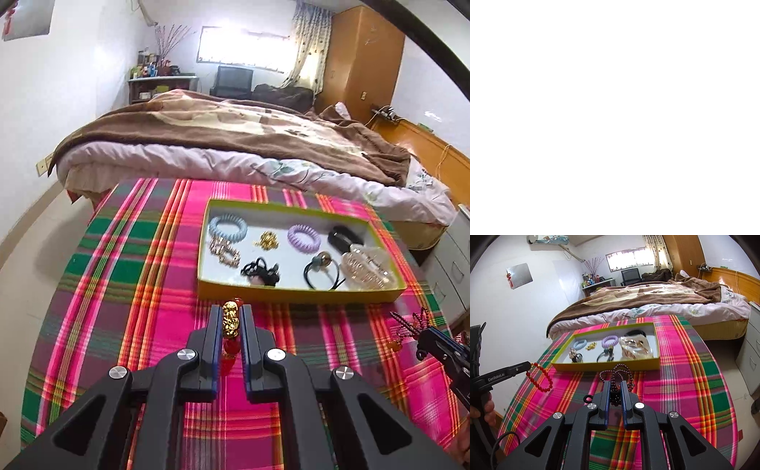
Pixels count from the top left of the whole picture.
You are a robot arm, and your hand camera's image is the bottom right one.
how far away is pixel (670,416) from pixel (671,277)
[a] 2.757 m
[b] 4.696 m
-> a
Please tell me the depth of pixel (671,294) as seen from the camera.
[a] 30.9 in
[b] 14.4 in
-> a
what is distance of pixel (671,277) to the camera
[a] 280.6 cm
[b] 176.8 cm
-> b
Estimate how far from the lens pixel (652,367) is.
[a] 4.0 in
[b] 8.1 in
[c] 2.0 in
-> b
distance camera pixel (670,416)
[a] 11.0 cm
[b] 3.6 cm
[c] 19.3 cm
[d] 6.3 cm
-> d
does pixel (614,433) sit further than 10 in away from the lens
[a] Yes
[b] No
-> b
